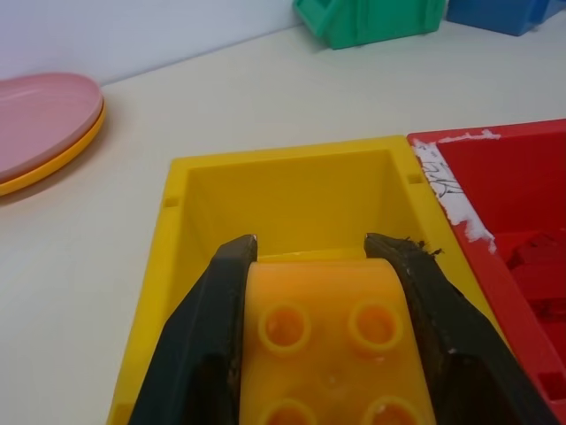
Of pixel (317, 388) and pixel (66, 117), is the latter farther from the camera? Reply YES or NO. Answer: YES
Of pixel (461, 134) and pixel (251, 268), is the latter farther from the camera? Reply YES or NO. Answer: NO
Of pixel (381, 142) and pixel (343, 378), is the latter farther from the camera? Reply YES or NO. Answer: NO
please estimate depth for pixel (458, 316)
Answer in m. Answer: 0.064 meters
